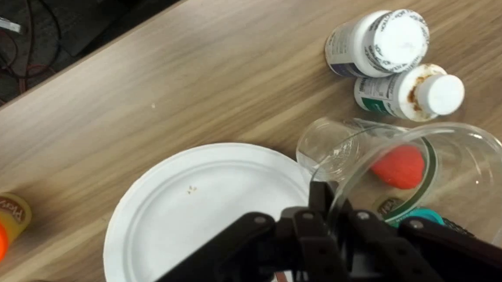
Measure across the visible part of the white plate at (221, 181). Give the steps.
Real span ≈ 18.4 cm
Opposite edges: (104, 266), (280, 153)
Apparent span = √((280 − 104)² + (266 − 153)²) = 209 px
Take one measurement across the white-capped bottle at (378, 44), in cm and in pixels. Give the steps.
Real span ≈ 8.6 cm
Opposite edges: (326, 60), (428, 30)
Apparent span = √((428 − 326)² + (60 − 30)²) = 106 px
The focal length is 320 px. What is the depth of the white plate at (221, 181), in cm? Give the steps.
Depth = focal length × real span ÷ apparent span = 320 × 18.4 ÷ 209 = 28.2 cm
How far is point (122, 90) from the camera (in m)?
0.267
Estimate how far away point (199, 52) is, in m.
0.269
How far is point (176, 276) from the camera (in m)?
0.093
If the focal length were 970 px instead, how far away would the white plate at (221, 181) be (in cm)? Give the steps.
Depth = focal length × real span ÷ apparent span = 970 × 18.4 ÷ 209 = 85.4 cm
